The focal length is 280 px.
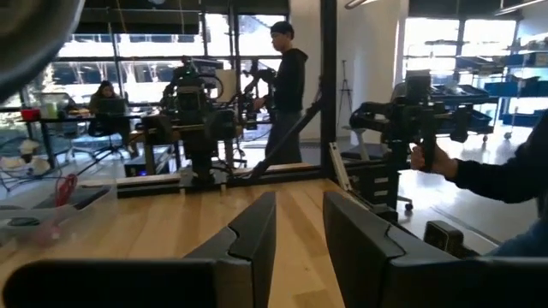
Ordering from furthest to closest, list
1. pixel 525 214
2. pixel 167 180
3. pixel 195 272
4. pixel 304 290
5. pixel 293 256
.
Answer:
pixel 525 214
pixel 167 180
pixel 293 256
pixel 304 290
pixel 195 272

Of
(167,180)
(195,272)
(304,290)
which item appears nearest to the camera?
(195,272)

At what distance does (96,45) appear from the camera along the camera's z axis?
3.60m

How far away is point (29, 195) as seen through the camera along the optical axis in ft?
1.88

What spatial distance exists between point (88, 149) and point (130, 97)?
2.827 ft

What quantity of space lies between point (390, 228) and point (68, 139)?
4408 mm

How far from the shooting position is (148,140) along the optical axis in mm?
585

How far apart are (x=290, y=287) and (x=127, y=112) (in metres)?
3.80

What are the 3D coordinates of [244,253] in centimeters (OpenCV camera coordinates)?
(-0.7, 2.1, 6.0)

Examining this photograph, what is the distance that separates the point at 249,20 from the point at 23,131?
315.7cm

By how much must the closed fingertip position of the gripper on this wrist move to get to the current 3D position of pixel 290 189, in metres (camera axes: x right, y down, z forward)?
(0.030, 0.069, 0.638)

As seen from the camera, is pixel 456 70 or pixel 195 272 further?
pixel 456 70

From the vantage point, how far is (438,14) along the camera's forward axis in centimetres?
422.6

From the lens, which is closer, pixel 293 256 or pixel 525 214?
pixel 293 256

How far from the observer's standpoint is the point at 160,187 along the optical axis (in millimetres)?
739

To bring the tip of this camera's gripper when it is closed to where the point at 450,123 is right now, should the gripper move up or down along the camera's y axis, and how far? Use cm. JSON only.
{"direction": "up", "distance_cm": 10.9}

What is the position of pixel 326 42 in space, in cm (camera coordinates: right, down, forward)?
(13.5, -30.3, 73.2)

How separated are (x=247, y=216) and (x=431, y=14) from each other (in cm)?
527.6

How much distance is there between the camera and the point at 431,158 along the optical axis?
73.1cm

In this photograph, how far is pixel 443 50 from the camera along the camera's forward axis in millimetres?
4244

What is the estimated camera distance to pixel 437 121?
2.430ft

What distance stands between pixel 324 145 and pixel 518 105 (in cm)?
502.5

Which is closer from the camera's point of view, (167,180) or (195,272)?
(195,272)

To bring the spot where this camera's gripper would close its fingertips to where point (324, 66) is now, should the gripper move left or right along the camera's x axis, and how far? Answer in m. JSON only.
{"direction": "right", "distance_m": 0.120}

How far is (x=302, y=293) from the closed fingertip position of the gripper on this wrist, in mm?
306

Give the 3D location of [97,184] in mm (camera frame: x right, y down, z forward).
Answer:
(-422, 65, 651)

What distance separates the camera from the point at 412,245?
2.51 inches
